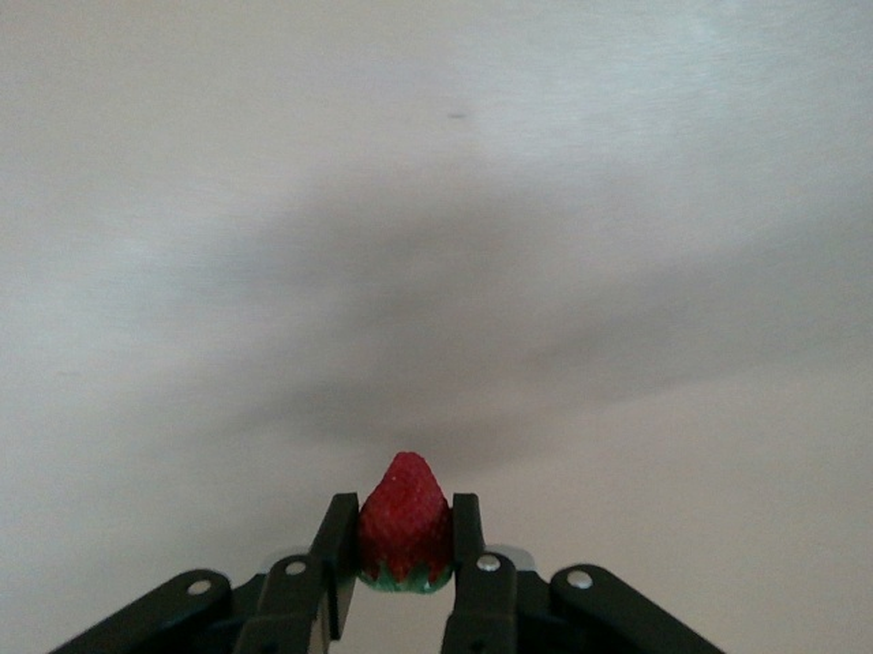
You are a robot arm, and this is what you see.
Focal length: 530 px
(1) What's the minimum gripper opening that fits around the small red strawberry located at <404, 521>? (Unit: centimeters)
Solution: 2.5 cm
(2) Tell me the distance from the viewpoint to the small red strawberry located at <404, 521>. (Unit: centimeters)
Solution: 14.0 cm
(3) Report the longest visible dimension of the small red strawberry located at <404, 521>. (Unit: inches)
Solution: 1.5 in
